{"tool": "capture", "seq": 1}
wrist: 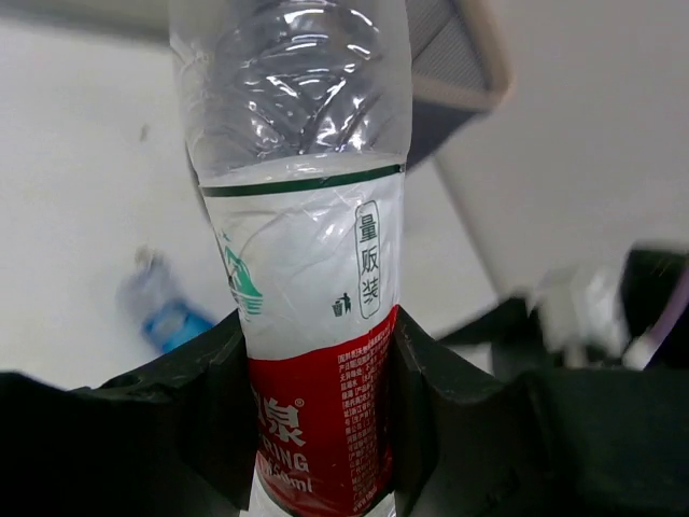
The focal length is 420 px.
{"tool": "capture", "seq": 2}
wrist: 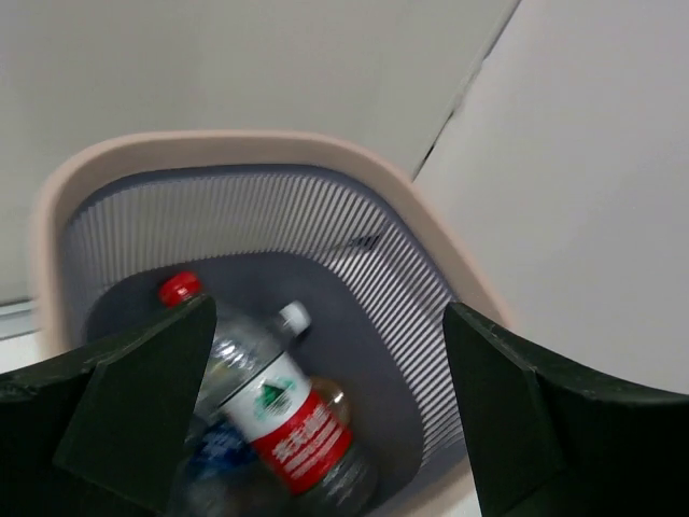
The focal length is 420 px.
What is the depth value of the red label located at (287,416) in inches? 12.2 inches
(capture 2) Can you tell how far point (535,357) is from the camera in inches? 3.6 inches
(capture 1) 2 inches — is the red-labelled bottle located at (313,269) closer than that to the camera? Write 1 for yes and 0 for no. 0
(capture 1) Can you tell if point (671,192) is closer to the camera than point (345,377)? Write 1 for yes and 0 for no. 0
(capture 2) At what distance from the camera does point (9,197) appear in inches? 14.9 inches
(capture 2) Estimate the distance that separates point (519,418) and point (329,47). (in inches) 17.0 inches
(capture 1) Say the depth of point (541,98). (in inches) 26.5 inches
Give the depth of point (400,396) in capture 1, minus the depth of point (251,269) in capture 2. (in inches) -11.2 inches
